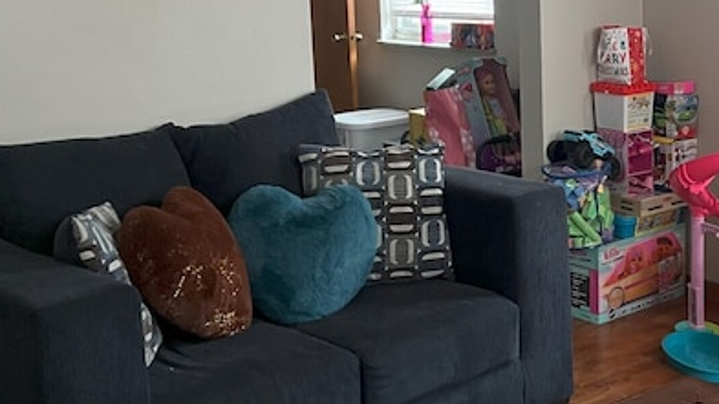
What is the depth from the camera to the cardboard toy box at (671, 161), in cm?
445.7
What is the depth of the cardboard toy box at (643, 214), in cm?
436.3
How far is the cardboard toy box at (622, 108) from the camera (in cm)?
439.1
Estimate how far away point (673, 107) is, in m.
4.445
